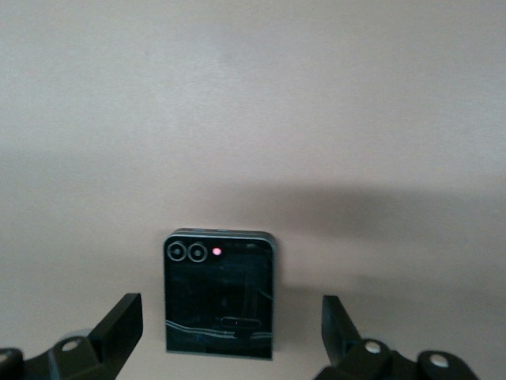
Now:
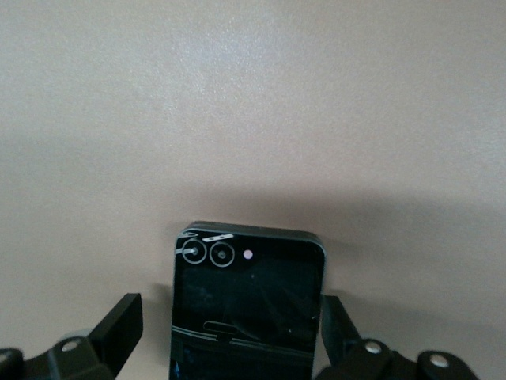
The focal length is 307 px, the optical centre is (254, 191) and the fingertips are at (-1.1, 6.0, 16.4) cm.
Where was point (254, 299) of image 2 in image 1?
[225, 285]
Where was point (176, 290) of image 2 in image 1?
[166, 281]
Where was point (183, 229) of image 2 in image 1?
[168, 234]
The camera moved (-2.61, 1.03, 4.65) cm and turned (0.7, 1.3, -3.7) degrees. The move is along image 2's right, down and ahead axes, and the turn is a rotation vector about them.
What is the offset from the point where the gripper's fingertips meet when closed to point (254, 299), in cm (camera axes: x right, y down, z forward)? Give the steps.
Match in image 1: (225, 285)
Lens distortion: small
With the camera's turn undone = (225, 285) rotated by (-0.7, -1.3, 3.7) degrees = (212, 287)
Shift in x = 212 - 254 = -42 px
Pixels from centre = 212 - 254 = -42 px
Depth = (focal length × move right - pixels from centre × move ahead) / shift = (307 × (-2.61) - (-42) × 4.65) / (-42) = (-801.27 - (-195.3)) / (-42) = -605.97 / (-42) = 14.4 cm
Right of the camera = (x - centre x) × depth / focal length = (254 - 254) × 14.4 / 307 = 0.0 cm
Down from the camera = (y - centre y) × depth / focal length = (299 - 191) × 14.4 / 307 = 5.1 cm
From the fingertips = (right, down, depth) - fingertips = (0.0, 5.1, 14.4) - (-1.1, 6.0, 16.4) = (1.1, -0.9, -2.0) cm
Between the fingers? maybe
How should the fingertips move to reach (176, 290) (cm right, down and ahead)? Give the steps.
Match in image 1: (166, 281)
Lens distortion: small
With the camera's turn undone = (166, 281) rotated by (-0.7, -1.3, 3.7) degrees = (152, 280)
Shift in x = 152 - 176 = -24 px
Pixels from centre = 152 - 254 = -102 px
Depth = (focal length × move right - pixels from centre × move ahead) / shift = (307 × (-2.61) - (-102) × 4.65) / (-24) = (-801.27 - (-474.3)) / (-24) = -326.97 / (-24) = 13.6 cm
Right of the camera = (x - centre x) × depth / focal length = (176 - 254) × 13.6 / 307 = -3.5 cm
Down from the camera = (y - centre y) × depth / focal length = (290 - 191) × 13.6 / 307 = 4.4 cm
From the fingertips = (right, down, depth) - fingertips = (-3.5, 4.4, 13.6) - (-1.1, 6.0, 16.4) = (-2.4, -1.6, -2.8) cm
Between the fingers? no
